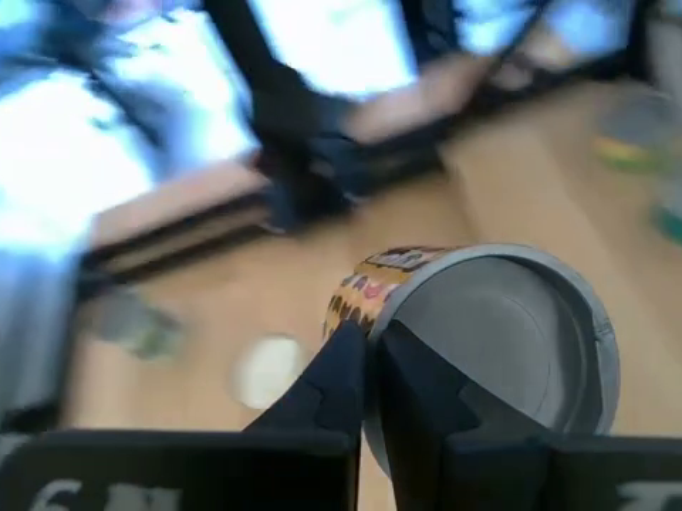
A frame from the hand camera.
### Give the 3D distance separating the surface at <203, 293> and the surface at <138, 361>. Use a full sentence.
Between the surface at <203, 293> and the surface at <138, 361>, the distance is 114 mm.

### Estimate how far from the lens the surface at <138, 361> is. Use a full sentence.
The image puts the surface at <138, 361> at a depth of 551 mm.

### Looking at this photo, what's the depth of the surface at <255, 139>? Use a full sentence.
The range from the camera to the surface at <255, 139> is 465 mm.

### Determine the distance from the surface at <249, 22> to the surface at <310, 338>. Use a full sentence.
The 3D distance between the surface at <249, 22> and the surface at <310, 338> comes to 307 mm.

